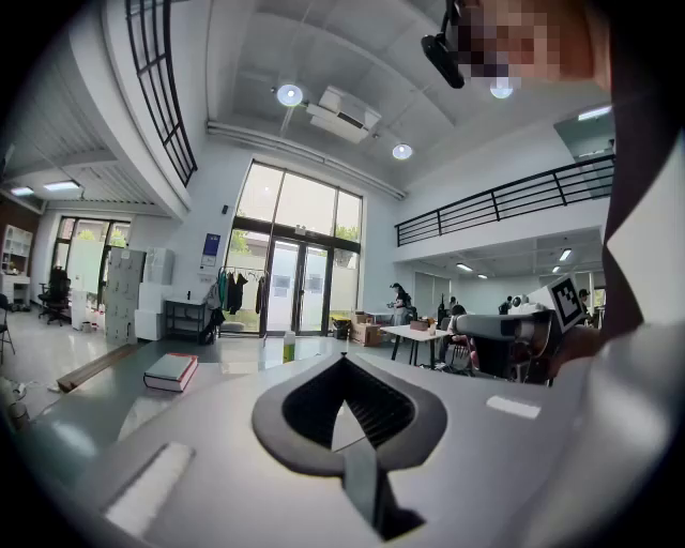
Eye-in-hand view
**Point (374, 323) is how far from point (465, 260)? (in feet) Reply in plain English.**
roughly 11.6 ft

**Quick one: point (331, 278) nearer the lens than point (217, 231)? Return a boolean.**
False

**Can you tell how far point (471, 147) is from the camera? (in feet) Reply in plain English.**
Close to 9.7 ft.

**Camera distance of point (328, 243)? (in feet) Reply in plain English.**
That's 14.3 ft.

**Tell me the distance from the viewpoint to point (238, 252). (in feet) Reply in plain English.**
Roughly 10.7 ft.

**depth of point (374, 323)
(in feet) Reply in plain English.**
Looks like 13.1 ft.

